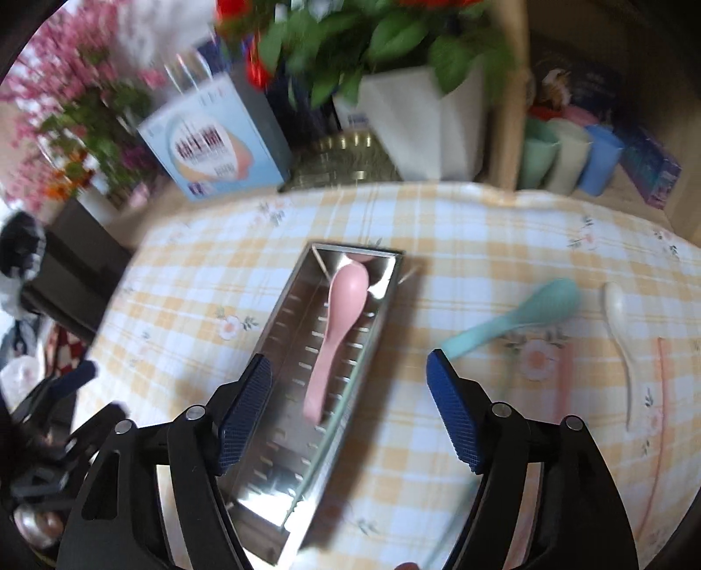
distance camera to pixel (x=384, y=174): 394 mm
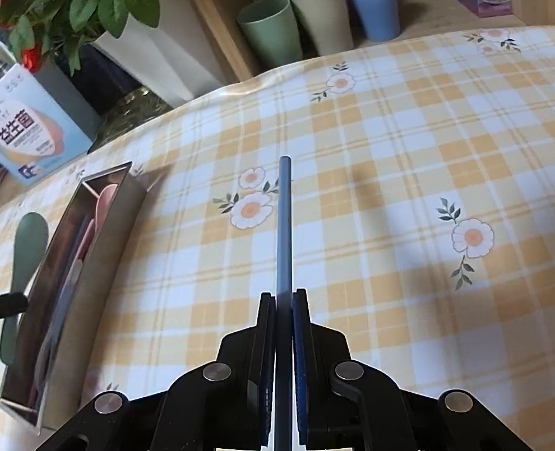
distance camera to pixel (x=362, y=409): 64 mm
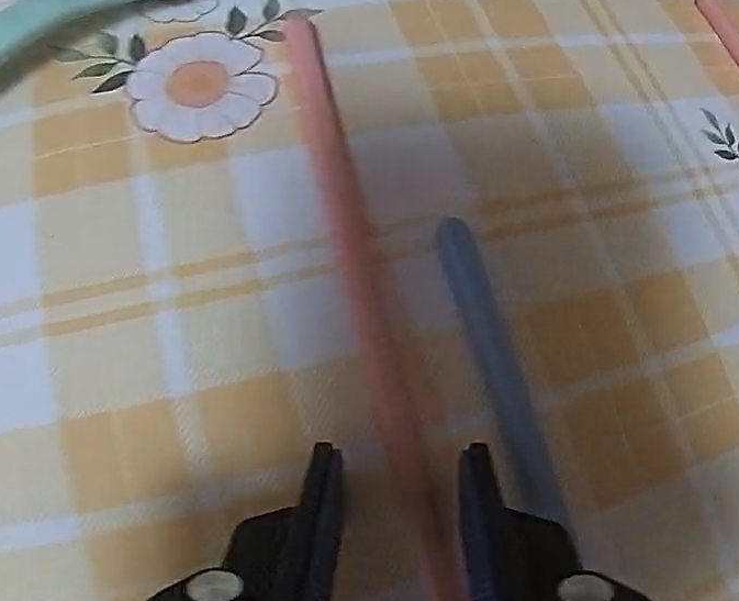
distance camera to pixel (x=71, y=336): 135 mm
